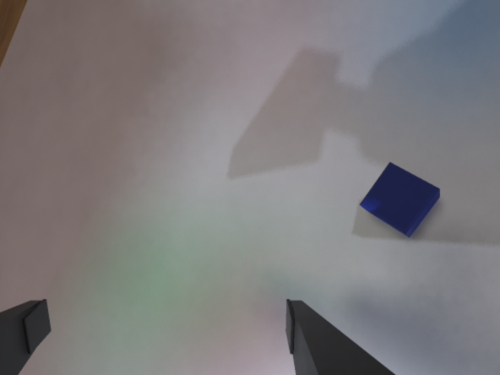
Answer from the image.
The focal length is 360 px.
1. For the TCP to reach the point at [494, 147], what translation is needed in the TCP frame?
Right: 14.0 centimetres / up: 6.0 centimetres / forward: 3.8 centimetres
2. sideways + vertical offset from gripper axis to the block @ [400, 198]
Right: 9.6 centimetres / up: 4.0 centimetres
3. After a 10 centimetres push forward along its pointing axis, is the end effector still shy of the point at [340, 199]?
No
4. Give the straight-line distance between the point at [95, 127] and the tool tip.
Around 21.0 centimetres
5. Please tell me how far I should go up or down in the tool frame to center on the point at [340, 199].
Up: 3.1 centimetres
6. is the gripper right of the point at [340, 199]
No
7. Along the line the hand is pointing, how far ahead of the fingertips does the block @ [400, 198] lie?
Around 2.6 centimetres
